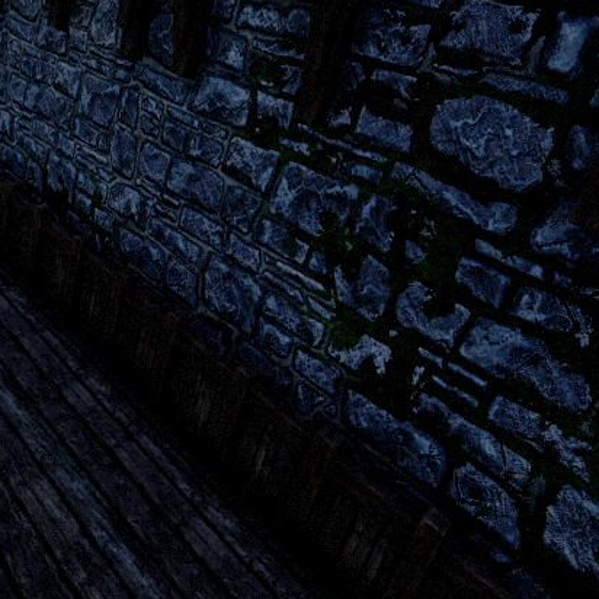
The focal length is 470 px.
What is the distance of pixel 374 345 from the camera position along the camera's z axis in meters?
3.67

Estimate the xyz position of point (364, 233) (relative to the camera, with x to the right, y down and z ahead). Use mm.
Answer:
(521, -533, 3600)

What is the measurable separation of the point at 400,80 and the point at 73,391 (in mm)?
4229

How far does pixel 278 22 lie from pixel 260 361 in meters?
3.03

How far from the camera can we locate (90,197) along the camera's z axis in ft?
19.8

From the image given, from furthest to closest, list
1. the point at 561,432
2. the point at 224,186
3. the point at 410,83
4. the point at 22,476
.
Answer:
1. the point at 224,186
2. the point at 22,476
3. the point at 410,83
4. the point at 561,432

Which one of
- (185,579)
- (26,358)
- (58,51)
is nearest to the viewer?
(185,579)

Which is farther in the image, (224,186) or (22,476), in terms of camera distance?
(224,186)

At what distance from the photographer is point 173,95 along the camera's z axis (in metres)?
4.83

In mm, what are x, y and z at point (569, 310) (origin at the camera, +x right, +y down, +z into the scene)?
(1669, 60, 2756)

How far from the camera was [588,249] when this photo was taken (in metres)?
2.64

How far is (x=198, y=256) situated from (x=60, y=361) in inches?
75.3

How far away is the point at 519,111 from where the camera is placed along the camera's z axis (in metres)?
2.77

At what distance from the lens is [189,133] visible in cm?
474

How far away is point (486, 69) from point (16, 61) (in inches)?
276

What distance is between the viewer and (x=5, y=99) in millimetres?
7262

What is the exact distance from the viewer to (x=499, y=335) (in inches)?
120

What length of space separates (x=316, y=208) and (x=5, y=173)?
6075 mm

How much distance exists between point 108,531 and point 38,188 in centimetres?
513

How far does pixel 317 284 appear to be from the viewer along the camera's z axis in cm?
395

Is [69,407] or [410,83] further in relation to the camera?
[69,407]

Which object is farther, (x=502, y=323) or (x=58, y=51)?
(x=58, y=51)

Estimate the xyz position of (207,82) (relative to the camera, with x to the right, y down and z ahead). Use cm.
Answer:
(-89, -215, 450)
